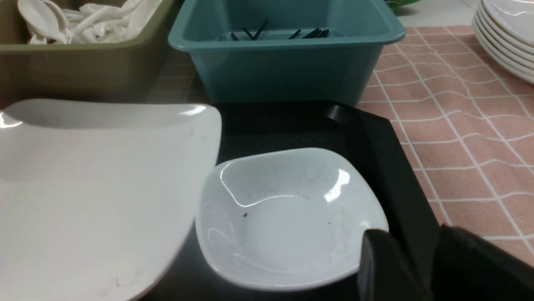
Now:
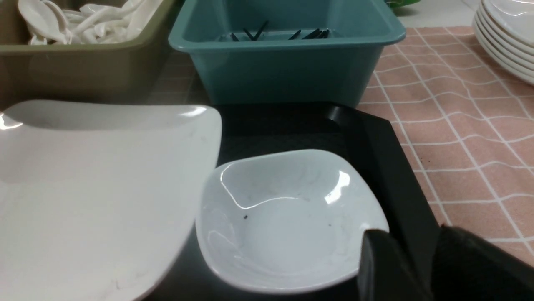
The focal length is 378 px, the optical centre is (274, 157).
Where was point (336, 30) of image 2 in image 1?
[336, 29]
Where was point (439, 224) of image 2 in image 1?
[440, 223]
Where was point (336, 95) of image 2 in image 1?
[336, 94]
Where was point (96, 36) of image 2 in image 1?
[95, 36]
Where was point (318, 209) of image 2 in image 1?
[317, 207]
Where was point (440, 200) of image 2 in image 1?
[440, 199]
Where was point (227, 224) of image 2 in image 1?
[227, 222]
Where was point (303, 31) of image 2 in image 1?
[302, 30]
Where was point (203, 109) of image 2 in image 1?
[203, 108]
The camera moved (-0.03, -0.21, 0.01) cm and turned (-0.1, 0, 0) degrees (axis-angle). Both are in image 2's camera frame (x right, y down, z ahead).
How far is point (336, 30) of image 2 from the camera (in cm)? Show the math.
Match in image 1: (336, 29)
Lens distortion: small
With the camera's turn undone = (336, 29) rotated by (0.1, 0, 0) degrees = (336, 28)
Parallax in y = 28 - 30 = -2 px, too small to triangulate
Depth by eye: about 58.8 cm
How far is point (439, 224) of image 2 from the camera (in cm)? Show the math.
Match in image 1: (440, 223)
Lens distortion: small
With the camera's turn undone = (440, 223) rotated by (0.1, 0, 0) degrees = (440, 222)
Parallax in y = 222 - 224 = -2 px, too small to triangulate
Depth by eye: about 29.5 cm
